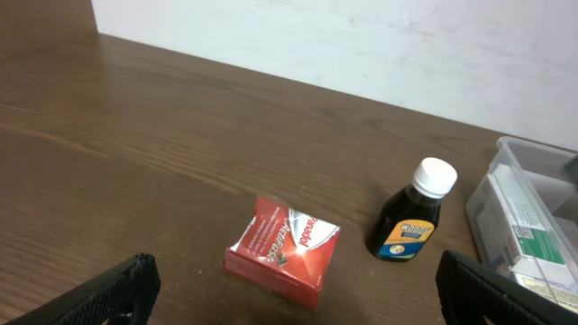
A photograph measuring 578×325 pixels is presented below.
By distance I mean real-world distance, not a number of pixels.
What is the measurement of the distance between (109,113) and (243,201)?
25.5 centimetres

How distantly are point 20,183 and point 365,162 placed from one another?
406mm

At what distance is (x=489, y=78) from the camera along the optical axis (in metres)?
0.531

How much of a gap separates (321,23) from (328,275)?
1.479 feet

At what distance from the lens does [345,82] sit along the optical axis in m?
0.595

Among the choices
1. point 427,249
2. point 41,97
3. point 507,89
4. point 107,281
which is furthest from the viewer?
point 507,89

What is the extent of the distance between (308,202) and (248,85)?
0.307m

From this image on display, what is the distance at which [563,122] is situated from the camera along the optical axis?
1.795 ft

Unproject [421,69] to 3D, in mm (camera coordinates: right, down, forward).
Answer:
(248, -174, 548)

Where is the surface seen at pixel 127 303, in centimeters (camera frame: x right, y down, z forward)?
(-4.4, 3.9, 8.0)

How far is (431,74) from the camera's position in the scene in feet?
1.802

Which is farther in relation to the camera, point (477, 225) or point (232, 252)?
point (477, 225)

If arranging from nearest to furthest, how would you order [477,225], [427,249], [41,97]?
[427,249]
[477,225]
[41,97]

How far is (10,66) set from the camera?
0.484 meters

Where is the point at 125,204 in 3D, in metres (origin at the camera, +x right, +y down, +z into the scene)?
(-0.168, 0.043, 0.302)

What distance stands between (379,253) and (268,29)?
0.464 metres

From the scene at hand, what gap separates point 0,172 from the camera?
309mm

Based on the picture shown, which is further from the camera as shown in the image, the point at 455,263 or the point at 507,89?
the point at 507,89

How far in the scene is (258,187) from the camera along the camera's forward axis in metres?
0.350

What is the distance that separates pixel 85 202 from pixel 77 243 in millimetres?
50

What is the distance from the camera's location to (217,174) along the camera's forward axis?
1.171 feet

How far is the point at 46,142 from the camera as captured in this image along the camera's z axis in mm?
356

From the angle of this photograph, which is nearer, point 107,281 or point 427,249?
point 107,281
